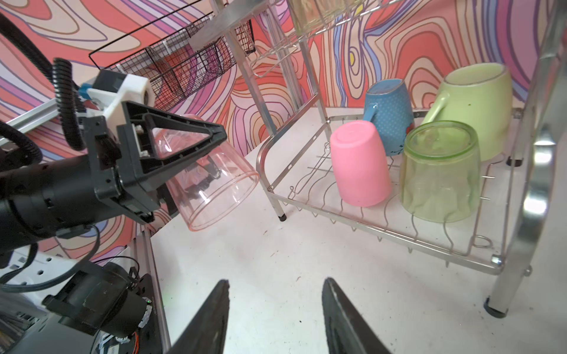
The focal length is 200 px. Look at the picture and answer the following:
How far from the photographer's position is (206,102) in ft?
2.16

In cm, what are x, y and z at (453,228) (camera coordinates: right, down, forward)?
(25.6, 6.8, 27.8)

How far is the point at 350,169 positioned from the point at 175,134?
214mm

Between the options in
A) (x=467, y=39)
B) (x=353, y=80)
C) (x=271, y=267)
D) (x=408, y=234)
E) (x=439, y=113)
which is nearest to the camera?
(x=439, y=113)

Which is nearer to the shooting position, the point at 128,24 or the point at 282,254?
the point at 282,254

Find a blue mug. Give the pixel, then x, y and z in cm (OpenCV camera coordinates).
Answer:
(387, 114), at (18.4, -9.2, 31.4)

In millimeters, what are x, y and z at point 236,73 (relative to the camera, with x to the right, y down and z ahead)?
(-124, -336, 691)

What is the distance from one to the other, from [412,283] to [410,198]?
103mm

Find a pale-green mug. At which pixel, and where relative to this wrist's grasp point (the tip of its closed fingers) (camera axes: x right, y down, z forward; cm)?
(478,103), offset (24.9, -13.2, 14.3)

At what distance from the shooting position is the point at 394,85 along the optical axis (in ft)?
1.01

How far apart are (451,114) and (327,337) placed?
0.30m

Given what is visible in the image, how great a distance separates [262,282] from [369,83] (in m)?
0.59

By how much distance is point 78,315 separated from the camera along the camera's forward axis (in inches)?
11.30

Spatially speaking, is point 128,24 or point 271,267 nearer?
point 271,267

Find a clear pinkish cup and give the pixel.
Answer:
[211,183]

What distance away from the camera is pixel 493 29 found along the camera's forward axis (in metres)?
0.37

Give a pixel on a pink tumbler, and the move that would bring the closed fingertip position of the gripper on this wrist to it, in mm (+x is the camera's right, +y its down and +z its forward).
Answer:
[359, 162], offset (115, -67, 164)

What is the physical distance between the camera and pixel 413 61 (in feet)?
1.59

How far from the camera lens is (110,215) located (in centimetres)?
16.9

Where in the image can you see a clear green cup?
(438, 171)

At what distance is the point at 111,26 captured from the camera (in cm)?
48.1

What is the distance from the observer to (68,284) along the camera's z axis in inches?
11.63
